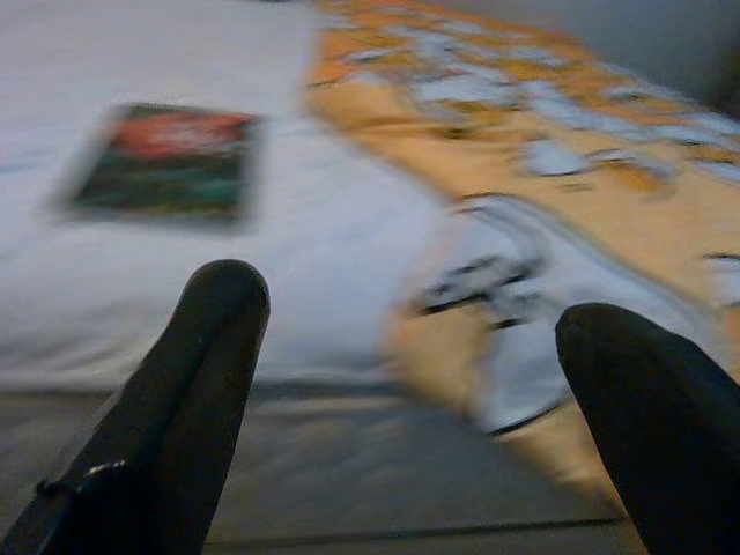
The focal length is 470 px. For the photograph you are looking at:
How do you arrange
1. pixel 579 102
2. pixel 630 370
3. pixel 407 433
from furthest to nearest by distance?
pixel 579 102 > pixel 407 433 > pixel 630 370

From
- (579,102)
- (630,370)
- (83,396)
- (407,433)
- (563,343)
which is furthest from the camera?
(579,102)

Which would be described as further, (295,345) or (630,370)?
(295,345)

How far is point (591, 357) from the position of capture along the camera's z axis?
93mm

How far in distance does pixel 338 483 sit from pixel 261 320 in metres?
0.38

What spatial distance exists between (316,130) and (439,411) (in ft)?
1.15

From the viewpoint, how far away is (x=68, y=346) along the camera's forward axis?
13.00 inches

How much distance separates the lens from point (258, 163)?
18.26 inches

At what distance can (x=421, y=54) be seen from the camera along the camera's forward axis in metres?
0.93

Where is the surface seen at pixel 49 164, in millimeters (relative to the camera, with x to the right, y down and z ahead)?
(-275, -99, 399)

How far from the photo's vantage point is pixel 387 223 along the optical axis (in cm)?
43.4

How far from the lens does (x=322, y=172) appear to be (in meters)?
0.48

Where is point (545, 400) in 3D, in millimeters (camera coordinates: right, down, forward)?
(138, 97, 389)

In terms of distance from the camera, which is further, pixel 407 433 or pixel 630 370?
pixel 407 433

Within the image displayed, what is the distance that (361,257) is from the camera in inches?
15.78

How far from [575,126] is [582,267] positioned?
43.0 centimetres

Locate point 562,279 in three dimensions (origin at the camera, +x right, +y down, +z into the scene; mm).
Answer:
(157, -2, 401)

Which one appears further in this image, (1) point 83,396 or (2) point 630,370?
(1) point 83,396

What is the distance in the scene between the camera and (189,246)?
0.37m

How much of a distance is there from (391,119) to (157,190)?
0.27 meters

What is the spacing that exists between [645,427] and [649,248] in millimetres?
406

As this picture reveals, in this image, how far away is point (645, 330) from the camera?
84mm

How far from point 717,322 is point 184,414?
17.82 inches
